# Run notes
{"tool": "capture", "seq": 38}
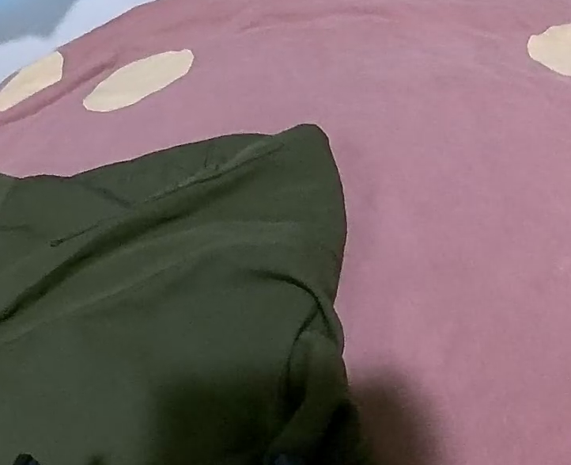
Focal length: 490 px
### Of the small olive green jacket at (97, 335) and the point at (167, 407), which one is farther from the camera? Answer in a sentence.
The small olive green jacket at (97, 335) is more distant.

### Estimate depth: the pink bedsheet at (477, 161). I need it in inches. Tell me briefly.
Depth: 8.8 inches.

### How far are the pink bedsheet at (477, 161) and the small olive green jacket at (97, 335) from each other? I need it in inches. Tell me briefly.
Somewhere around 7.3 inches.

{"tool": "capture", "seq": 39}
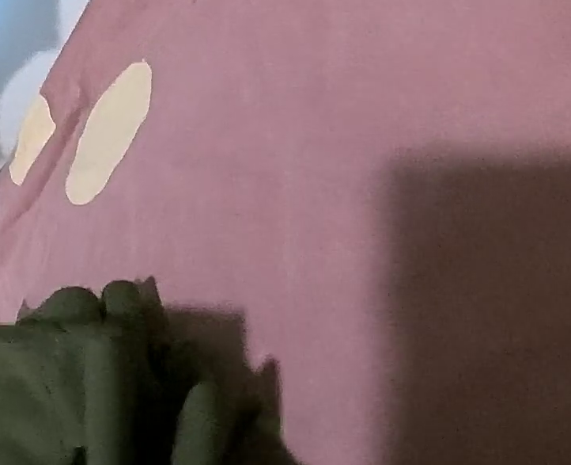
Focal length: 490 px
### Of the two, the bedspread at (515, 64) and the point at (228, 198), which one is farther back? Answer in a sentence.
The point at (228, 198) lies farther out.

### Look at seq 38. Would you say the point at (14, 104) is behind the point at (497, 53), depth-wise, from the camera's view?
Yes

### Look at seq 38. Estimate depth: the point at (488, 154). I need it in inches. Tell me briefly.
Approximately 8.8 inches.

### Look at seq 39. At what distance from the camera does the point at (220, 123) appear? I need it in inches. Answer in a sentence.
I'd say 7.1 inches.

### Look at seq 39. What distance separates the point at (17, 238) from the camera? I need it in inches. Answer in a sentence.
The depth is 14.1 inches.

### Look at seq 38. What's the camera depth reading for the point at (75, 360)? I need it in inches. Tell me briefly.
Estimated at 6.5 inches.

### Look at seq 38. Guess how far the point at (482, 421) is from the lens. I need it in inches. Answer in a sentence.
The camera is 5.3 inches from the point at (482, 421).

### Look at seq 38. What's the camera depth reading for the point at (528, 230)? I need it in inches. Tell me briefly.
Maybe 7.2 inches.

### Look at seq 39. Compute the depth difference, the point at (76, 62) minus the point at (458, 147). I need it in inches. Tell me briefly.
About 10.8 inches.

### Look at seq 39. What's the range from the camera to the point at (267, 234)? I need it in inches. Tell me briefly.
About 5.5 inches from the camera.

